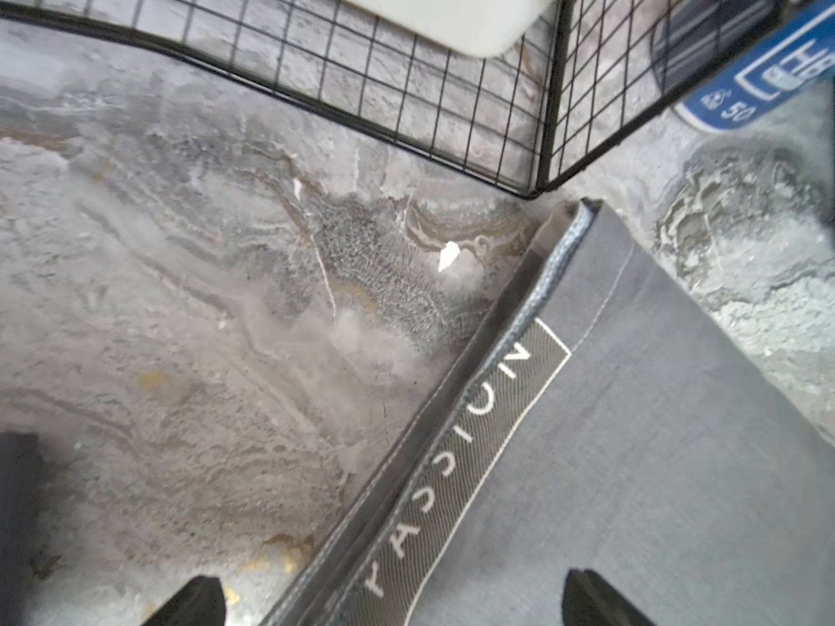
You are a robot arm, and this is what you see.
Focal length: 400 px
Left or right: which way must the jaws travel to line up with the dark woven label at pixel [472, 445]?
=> Right.
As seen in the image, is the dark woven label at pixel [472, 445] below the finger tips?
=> No.
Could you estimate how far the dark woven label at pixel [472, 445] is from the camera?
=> 5.5 in.
